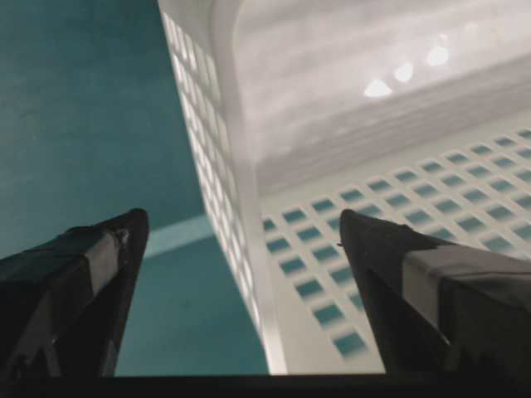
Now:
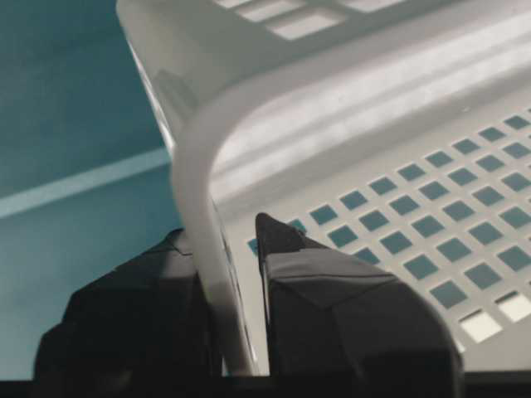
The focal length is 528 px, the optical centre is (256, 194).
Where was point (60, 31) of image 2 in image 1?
[102, 24]
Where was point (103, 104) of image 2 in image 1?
[160, 136]
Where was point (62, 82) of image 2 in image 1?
[102, 101]
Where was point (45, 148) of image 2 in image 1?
[70, 198]
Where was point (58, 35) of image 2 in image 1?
[100, 29]
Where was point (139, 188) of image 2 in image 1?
[202, 254]
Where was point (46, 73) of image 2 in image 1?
[79, 87]
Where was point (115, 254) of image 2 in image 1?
[161, 342]
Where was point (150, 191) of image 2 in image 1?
[216, 257]
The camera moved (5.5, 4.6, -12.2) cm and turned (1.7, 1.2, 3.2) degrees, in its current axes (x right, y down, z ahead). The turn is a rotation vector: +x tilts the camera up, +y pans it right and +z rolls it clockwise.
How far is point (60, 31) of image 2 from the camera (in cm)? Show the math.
In image 1: (102, 24)
Lens distortion: small
Corrected for the turn = (102, 24) rotated by (-1.7, -1.2, -3.2) degrees = (83, 49)
Disparity in x = 83 - 60 = 23 px
Pixels from centre = 83 - 256 = -173 px
Depth = (focal length × move right - pixels from centre × move ahead) / disparity = (528 × 5.5 - (-173) × (-12.2)) / 23 = (2904 - 2110.6) / 23 = 793.4 / 23 = 34.5 cm
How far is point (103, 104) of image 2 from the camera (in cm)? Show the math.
In image 1: (160, 136)
Lens distortion: small
Corrected for the turn = (160, 136) rotated by (-1.7, -1.2, -3.2) degrees = (146, 157)
Disparity in y = 157 - 104 = 53 px
Pixels from centre = 157 - 194 = -37 px
Depth = (focal length × move down - pixels from centre × move ahead) / disparity = (528 × 4.6 - (-37) × (-12.2)) / 53 = (2428.8 - 451.4) / 53 = 1977.4 / 53 = 37.3 cm
